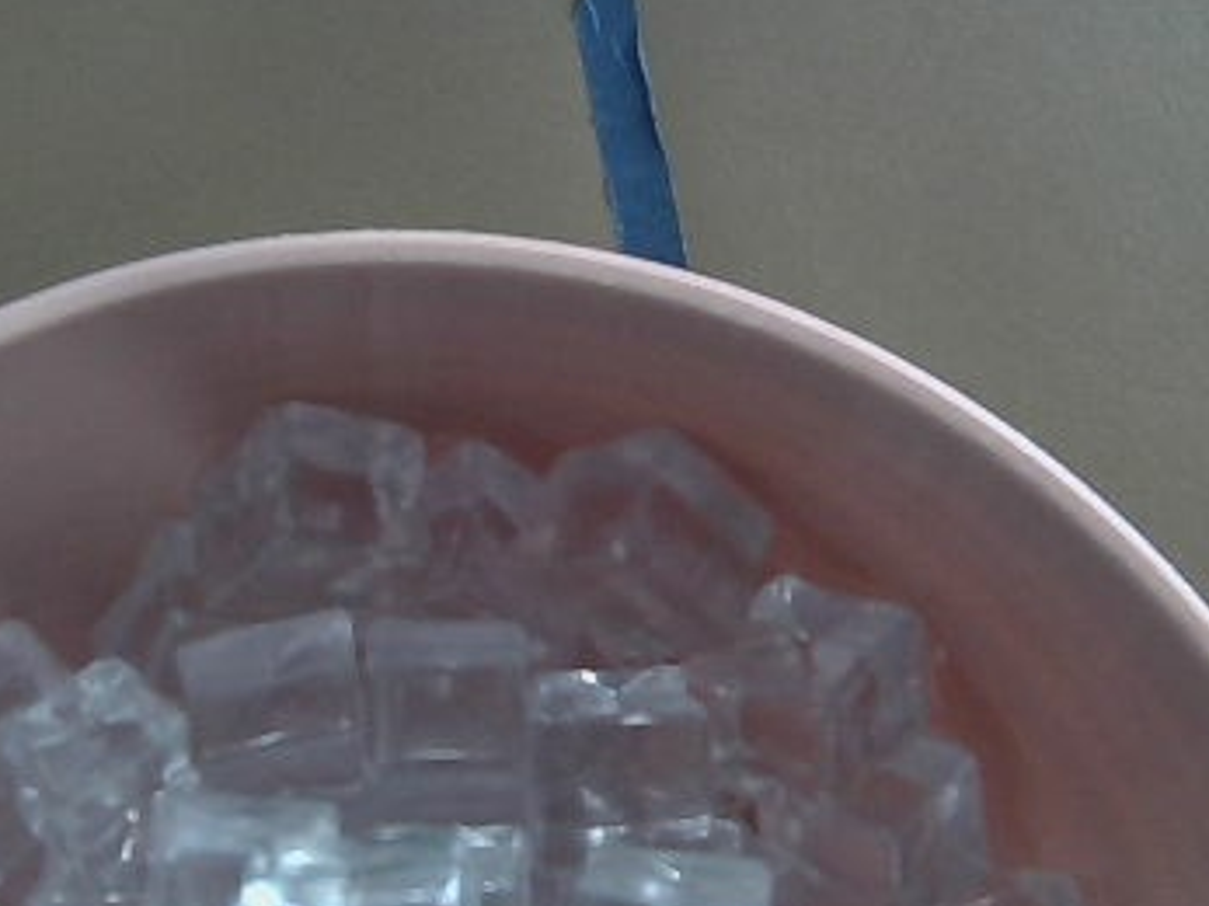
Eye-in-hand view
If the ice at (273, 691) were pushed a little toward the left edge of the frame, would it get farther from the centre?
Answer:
Yes.
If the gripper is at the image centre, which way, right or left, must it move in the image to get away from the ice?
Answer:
Right.
